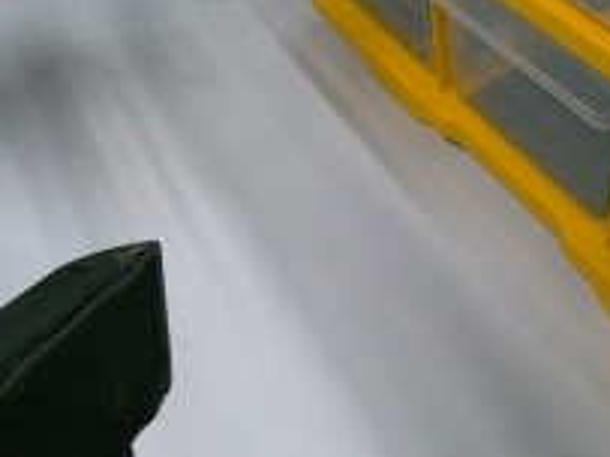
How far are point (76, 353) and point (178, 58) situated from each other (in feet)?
1.275

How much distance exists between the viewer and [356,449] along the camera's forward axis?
0.261 meters

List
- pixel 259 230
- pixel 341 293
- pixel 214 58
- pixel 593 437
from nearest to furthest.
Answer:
pixel 593 437 < pixel 341 293 < pixel 259 230 < pixel 214 58

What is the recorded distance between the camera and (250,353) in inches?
11.74

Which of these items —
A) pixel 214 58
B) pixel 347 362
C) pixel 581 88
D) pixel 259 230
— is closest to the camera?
pixel 581 88

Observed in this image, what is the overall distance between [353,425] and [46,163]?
0.243 m

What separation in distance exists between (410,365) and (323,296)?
54 mm

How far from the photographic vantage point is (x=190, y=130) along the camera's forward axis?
0.395 m

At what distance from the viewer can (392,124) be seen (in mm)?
362

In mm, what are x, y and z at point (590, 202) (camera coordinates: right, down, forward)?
(122, -11, 264)

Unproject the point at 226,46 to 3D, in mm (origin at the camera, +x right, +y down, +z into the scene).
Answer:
(-49, -118, 435)

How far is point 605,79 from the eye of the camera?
7.97 inches

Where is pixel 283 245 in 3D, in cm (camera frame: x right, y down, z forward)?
(-0.9, 0.8, 33.0)

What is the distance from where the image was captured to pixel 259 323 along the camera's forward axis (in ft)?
1.004

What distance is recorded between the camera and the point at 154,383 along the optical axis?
8.9cm

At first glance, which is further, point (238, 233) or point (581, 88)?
point (238, 233)

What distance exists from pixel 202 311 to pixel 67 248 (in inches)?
3.50

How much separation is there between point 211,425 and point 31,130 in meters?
0.234

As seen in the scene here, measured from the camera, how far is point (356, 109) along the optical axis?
0.375 metres

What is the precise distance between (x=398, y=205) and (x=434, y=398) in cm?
10.3

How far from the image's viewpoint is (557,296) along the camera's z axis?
277 millimetres

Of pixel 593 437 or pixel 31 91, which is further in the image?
pixel 31 91

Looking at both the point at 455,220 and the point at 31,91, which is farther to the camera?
the point at 31,91
